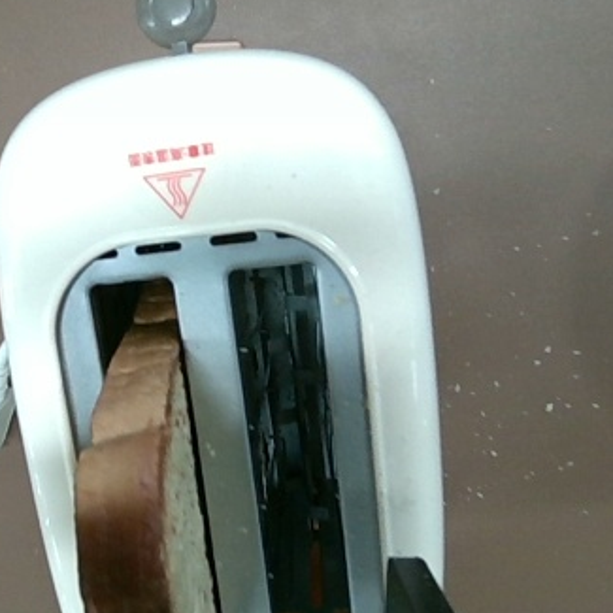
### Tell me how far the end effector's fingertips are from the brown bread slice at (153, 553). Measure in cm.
roughly 1.5 centimetres

